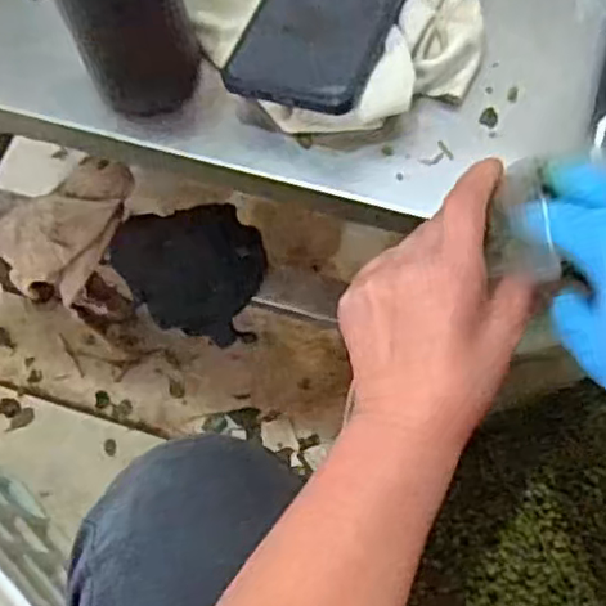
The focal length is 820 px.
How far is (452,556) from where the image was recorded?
543 mm

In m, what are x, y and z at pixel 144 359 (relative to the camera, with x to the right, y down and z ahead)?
(-0.171, 0.063, 0.919)

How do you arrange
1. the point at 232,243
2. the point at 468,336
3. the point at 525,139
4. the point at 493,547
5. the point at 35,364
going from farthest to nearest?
the point at 35,364
the point at 232,243
the point at 493,547
the point at 525,139
the point at 468,336

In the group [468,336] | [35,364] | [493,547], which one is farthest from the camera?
[35,364]

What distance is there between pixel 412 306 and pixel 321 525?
10.4 centimetres

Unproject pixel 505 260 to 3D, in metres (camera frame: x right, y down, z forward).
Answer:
(0.096, -0.020, 0.385)

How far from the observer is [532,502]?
1.752ft

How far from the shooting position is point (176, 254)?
2.400 feet

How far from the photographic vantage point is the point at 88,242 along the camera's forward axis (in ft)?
2.364

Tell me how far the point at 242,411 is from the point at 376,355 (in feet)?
1.740

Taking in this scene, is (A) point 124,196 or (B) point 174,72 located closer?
(B) point 174,72

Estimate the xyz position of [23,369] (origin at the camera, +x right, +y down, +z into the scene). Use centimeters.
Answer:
(-30.1, 7.4, 92.5)

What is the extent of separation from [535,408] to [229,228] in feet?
1.017

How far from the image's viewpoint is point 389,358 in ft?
1.230

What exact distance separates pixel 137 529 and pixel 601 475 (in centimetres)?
32.1

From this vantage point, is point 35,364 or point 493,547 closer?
point 493,547

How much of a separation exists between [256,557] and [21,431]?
0.609 m

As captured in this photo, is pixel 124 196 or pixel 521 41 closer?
pixel 521 41

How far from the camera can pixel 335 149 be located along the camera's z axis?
485 mm

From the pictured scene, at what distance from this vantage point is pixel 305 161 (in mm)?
487

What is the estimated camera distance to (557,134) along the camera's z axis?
1.537ft

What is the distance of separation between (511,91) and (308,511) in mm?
280

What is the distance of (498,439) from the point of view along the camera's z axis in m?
0.548
